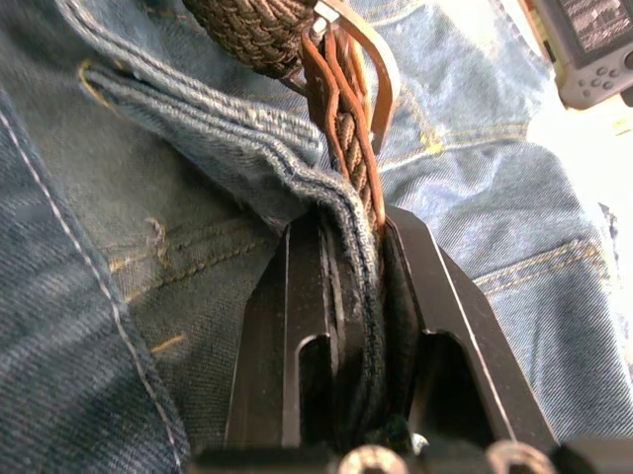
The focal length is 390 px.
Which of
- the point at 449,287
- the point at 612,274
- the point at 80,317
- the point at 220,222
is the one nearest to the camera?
the point at 449,287

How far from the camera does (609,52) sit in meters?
0.35

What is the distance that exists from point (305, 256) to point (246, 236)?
50mm

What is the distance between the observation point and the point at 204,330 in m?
0.10

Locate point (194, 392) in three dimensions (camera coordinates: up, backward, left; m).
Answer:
(-0.037, -0.091, 0.029)

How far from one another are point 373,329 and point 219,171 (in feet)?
0.15

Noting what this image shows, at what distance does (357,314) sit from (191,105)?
47 millimetres

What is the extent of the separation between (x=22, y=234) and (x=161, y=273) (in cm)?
3.1

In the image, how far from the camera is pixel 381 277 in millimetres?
69

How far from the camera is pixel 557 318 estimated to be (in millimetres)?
158

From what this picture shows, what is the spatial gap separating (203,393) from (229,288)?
0.089 ft

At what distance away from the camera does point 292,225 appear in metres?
0.08

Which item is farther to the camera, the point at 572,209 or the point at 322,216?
the point at 572,209

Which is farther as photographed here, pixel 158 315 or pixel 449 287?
pixel 158 315

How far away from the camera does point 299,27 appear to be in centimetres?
8.7

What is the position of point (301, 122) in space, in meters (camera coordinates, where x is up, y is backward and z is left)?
(0.020, -0.072, 0.003)

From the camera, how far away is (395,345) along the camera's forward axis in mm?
64

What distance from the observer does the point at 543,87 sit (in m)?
0.33

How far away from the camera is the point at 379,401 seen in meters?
0.06

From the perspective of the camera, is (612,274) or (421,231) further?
(612,274)

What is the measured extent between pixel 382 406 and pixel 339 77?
0.06 meters

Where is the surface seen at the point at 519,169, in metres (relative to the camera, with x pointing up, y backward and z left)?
(0.032, -0.199, -0.103)

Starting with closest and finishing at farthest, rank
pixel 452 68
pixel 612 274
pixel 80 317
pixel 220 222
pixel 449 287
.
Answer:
1. pixel 449 287
2. pixel 80 317
3. pixel 220 222
4. pixel 612 274
5. pixel 452 68
